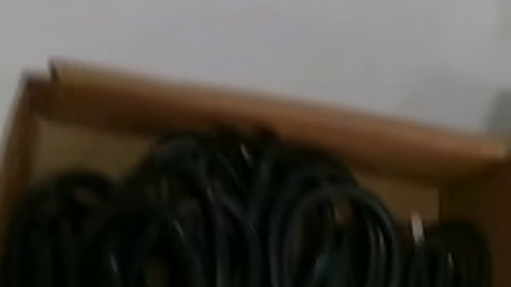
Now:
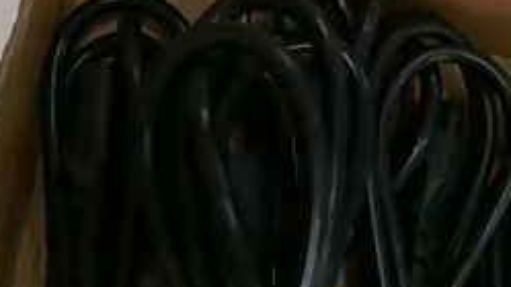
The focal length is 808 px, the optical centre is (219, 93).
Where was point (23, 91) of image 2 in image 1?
out of view
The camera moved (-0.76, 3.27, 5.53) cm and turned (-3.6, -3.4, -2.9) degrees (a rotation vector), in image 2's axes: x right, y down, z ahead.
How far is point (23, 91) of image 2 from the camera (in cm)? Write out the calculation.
Match in image 1: out of view, so can't triangulate
Estimated depth ≈ 20.6 cm
